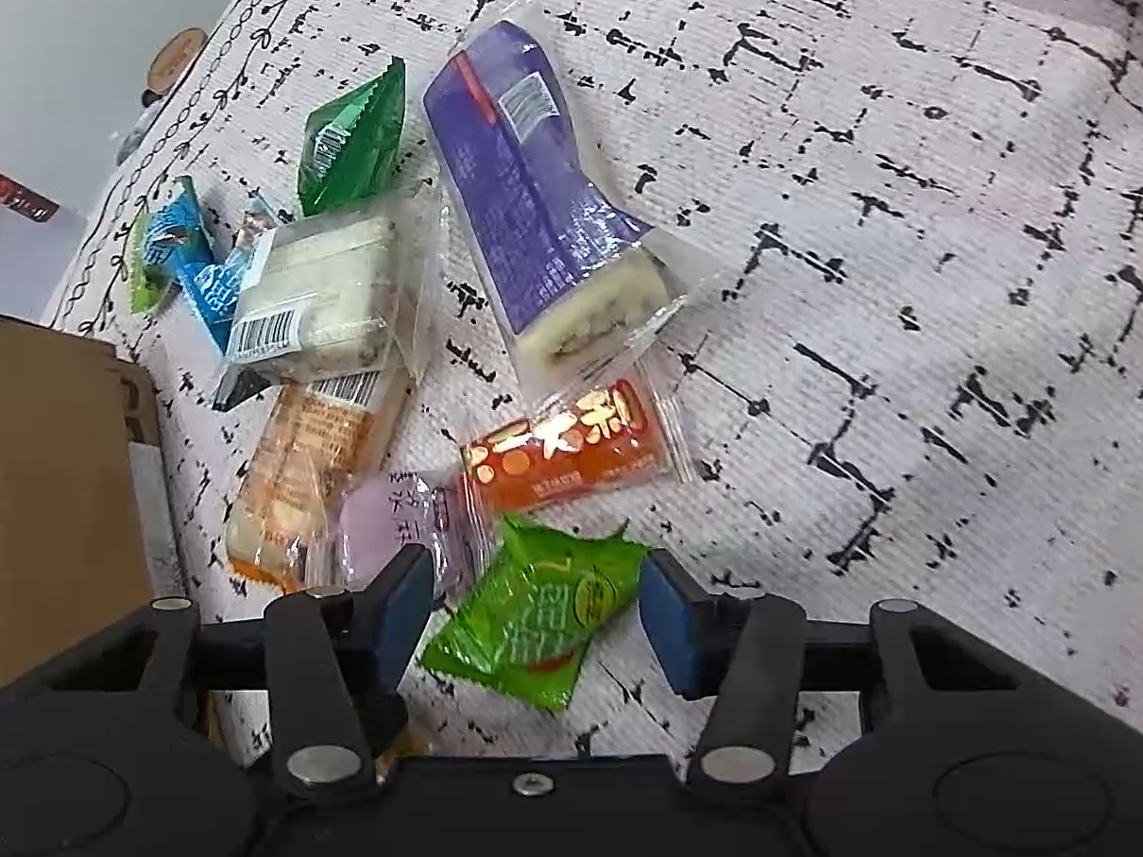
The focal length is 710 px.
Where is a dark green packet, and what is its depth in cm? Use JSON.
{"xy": [351, 145], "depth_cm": 20.3}
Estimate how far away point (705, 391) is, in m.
0.17
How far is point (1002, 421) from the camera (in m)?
0.14
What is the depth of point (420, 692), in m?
0.19
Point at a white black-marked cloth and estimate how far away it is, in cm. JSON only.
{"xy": [937, 240], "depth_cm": 14.9}
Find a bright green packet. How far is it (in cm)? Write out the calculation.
Pixel: (540, 619)
Endpoints: (483, 573), (591, 640)
Apparent size = √((591 − 483)² + (640 − 573)²) = 127 px
True size ≈ 3.1 cm
Distance from the camera = focal length × true size ÷ apparent size = 710 × 3.1 ÷ 127 = 17.3 cm
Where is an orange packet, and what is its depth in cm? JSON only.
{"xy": [569, 453], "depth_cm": 17.2}
